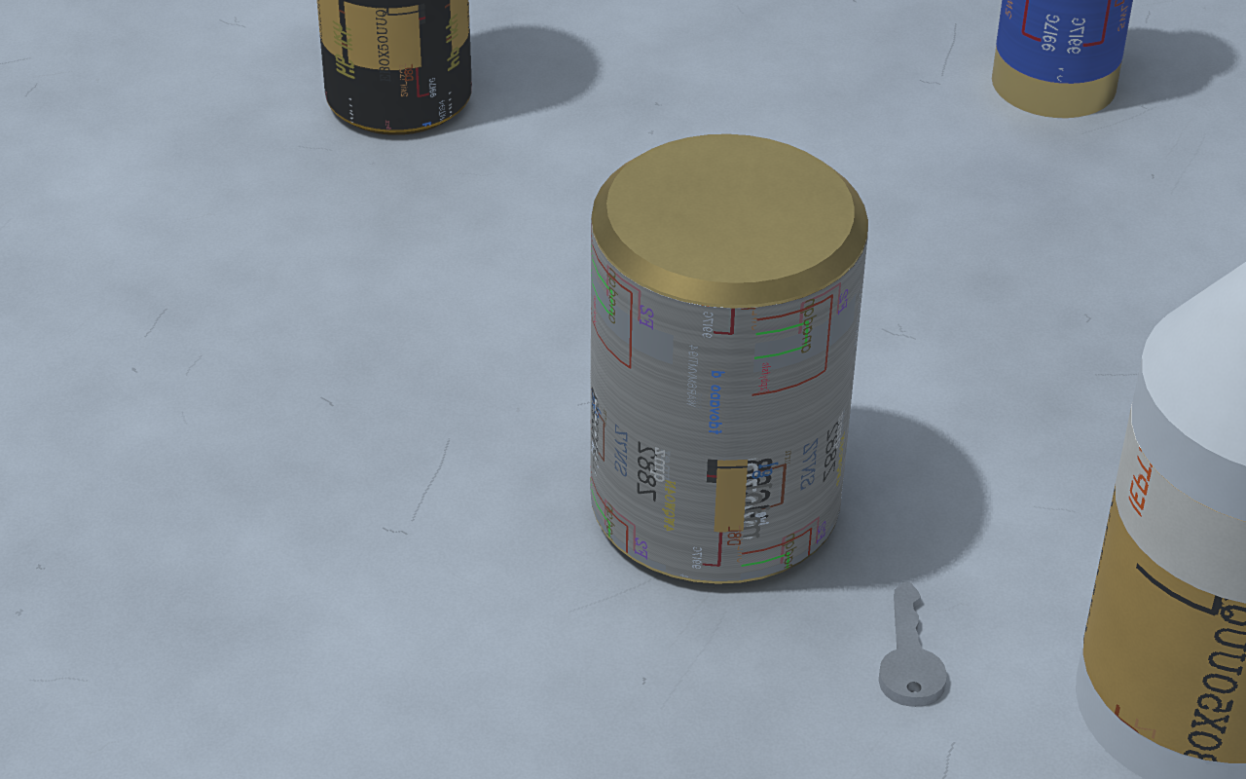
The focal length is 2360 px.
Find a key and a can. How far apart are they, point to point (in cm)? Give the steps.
Key: at (910, 657), depth ≈ 64.9 cm
Can: at (722, 354), depth ≈ 61.3 cm
Difference across the image ≈ 9.9 cm
Depth difference = 64.9 - 61.3 = 3.6 cm
Distance = sqrt(difference across the image^2 + depth difference^2) = sqrt(9.9^2 + 3.6^2) = 10.5 cm
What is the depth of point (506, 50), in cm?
88.2
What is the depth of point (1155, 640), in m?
0.593
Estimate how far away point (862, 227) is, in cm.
62.5
